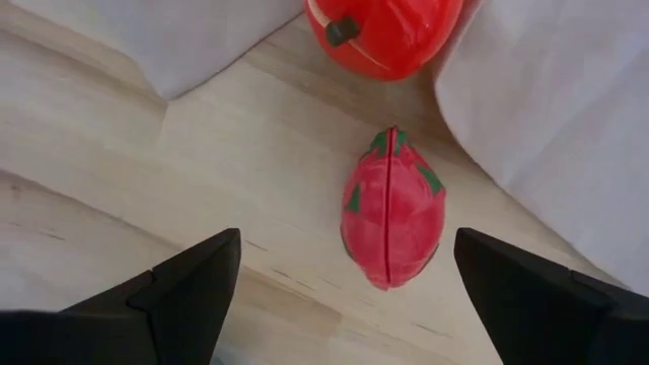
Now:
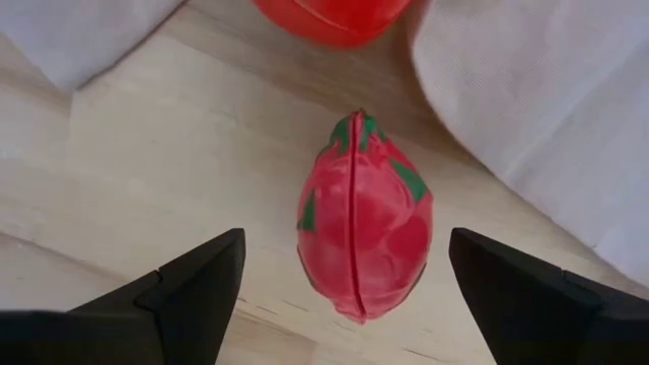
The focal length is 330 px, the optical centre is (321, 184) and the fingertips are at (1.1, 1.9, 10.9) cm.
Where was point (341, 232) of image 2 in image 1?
[379, 213]
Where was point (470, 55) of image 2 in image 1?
[478, 89]
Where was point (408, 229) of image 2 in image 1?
[427, 215]
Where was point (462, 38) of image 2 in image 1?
[473, 75]
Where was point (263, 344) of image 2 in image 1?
[298, 313]
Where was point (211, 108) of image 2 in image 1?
[273, 118]
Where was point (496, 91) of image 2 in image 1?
[497, 116]
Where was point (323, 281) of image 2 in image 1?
[360, 252]
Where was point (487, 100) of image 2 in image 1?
[490, 123]
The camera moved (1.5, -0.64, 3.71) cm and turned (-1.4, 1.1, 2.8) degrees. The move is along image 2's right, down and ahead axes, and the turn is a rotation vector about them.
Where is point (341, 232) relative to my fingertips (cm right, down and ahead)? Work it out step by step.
In image 1: (379, 213)
Lens distortion: small
Corrected for the turn = (379, 213) rotated by (1.4, -1.1, -2.8) degrees = (374, 202)
Parallax in x = 374 - 341 = 33 px
Pixels from centre = 374 - 321 = 53 px
Depth = (focal length * move right - pixels from centre * move ahead) / parallax = (330 * 1.5 - 53 * 3.71) / 33 = (495 - 196.63) / 33 = 298.37 / 33 = 9.0 cm
Right of the camera = (x - centre x) * depth / focal length = (341 - 321) * 9.0 / 330 = 0.5 cm
Down from the camera = (y - centre y) * depth / focal length = (232 - 184) * 9.0 / 330 = 1.3 cm
Offset = (right, down, depth) - fingertips = (0.5, 1.3, 9.0) - (1.1, 1.9, 10.9) = (-0.6, -0.6, -1.9) cm
Would closing now pinch that exact spot? maybe
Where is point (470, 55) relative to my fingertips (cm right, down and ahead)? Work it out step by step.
In image 1: (478, 89)
Lens distortion: small
Corrected for the turn = (478, 89) rotated by (1.4, -1.1, -2.8) degrees = (466, 74)
Parallax in y = 74 - 55 = 19 px
Pixels from centre = 74 - 184 = -110 px
Depth = (focal length * move down - pixels from centre * move ahead) / parallax = (330 * (-0.64) - (-110) * 3.71) / 19 = (-211.2 - (-408.1)) / 19 = 196.9 / 19 = 10.4 cm
Right of the camera = (x - centre x) * depth / focal length = (470 - 321) * 10.4 / 330 = 4.7 cm
Down from the camera = (y - centre y) * depth / focal length = (55 - 184) * 10.4 / 330 = -4.1 cm
Offset = (right, down, depth) - fingertips = (4.7, -4.1, 10.4) - (1.1, 1.9, 10.9) = (3.6, -6.0, -0.5) cm
Would closing now pinch that exact spot? no
